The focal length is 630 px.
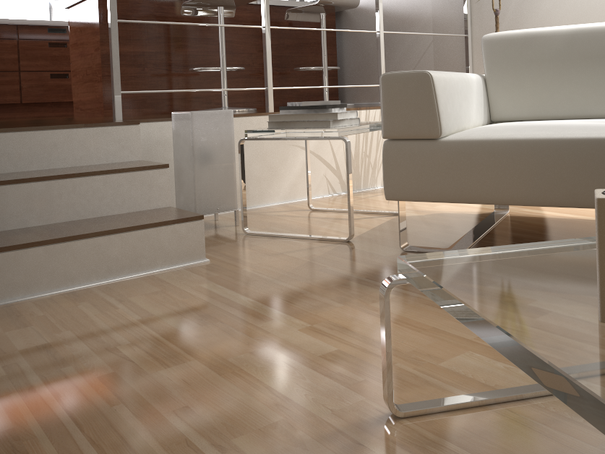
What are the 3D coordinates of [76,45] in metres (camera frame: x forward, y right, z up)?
(4.11, -1.50, 1.20)

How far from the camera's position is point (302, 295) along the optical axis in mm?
1694

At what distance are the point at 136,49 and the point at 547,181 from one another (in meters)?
2.95

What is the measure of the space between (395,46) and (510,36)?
2.17 m

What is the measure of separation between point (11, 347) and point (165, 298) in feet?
1.29

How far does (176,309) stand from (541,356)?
3.74ft

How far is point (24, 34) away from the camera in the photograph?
5028 mm

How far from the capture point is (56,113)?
5302 millimetres

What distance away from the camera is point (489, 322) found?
729 millimetres

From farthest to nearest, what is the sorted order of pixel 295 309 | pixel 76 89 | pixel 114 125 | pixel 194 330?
1. pixel 76 89
2. pixel 114 125
3. pixel 295 309
4. pixel 194 330

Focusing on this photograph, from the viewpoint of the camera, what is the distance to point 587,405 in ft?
1.85

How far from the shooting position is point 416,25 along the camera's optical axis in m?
4.18

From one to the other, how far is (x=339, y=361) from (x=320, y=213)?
1.58 meters

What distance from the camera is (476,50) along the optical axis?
382cm

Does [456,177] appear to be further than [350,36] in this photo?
No

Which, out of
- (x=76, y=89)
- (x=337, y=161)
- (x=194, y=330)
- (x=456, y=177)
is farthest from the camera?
(x=76, y=89)

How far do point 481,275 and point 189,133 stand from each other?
1778mm

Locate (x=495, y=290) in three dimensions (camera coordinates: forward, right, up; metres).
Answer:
(0.83, 0.25, -0.08)

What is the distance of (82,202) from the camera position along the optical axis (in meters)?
2.08

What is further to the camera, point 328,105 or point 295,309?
point 328,105

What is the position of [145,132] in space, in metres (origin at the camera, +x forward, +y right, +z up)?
(2.68, -0.67, 0.40)

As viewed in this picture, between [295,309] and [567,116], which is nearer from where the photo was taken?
[295,309]

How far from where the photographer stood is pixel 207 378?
124cm
